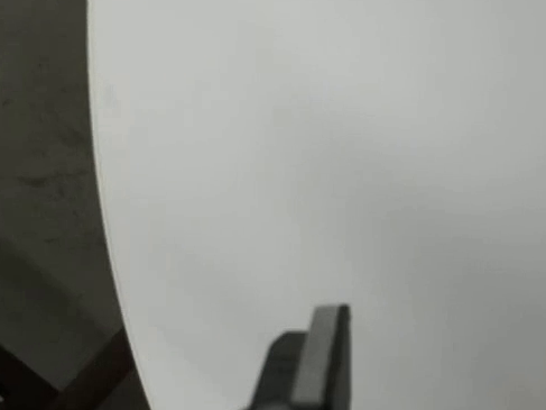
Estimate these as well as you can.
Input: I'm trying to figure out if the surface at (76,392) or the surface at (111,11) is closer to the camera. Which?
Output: the surface at (111,11)
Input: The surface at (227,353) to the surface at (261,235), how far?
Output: 0.055 m
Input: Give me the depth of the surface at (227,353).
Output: 0.349 m
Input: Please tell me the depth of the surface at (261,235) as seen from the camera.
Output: 0.330 m
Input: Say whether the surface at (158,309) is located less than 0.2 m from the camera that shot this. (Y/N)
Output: N
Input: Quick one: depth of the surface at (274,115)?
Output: 0.315 m
